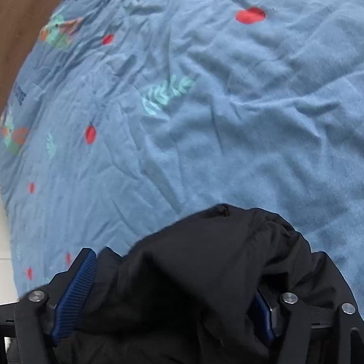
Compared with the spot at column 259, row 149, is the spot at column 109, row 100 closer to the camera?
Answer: No.
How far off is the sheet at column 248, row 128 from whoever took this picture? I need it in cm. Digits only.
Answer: 21.0
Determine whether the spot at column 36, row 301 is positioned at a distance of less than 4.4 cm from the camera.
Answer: No.
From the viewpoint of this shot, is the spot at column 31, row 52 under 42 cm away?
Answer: No.
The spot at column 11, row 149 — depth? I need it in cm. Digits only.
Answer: 82.6
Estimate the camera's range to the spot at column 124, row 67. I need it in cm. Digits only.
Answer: 33.9
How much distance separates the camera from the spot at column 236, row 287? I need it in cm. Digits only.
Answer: 8.0
